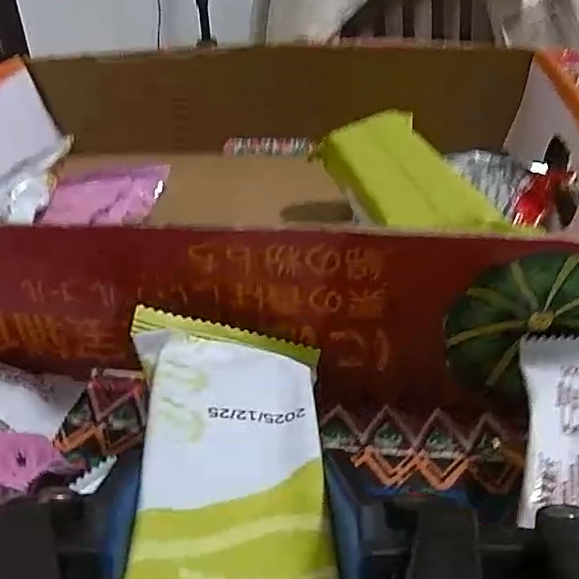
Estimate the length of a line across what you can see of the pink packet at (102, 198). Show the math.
Actual size ≈ 5.6 cm
Opposite edges: (48, 204), (161, 192)
Size in the image = √((161 − 48)² + (204 − 192)²) = 114 px
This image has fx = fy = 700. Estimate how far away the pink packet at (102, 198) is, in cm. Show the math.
Depth = focal length × actual size / size in the image = 700 × 5.6 / 114 = 34.4 cm
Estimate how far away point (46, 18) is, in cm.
131.7
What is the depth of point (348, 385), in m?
0.229
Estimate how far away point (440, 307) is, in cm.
20.1
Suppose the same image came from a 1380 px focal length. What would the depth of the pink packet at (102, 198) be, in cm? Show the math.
Depth = focal length × actual size / size in the image = 1380 × 5.6 / 114 = 67.8 cm
